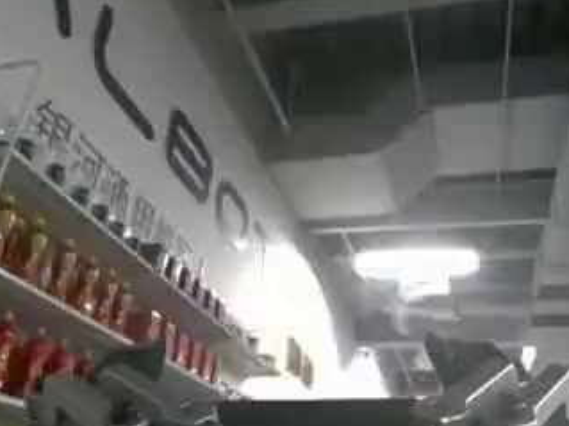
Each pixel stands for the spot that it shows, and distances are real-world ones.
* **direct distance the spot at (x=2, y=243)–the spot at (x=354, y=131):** 11.9 feet.
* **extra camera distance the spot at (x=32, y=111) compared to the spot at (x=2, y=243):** 1.9 feet.
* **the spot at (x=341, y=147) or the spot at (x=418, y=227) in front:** The spot at (x=341, y=147).
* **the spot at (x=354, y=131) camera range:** 16.3 feet.
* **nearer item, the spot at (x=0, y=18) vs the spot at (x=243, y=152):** The spot at (x=0, y=18).
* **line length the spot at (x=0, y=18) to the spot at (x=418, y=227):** 15.3 feet.
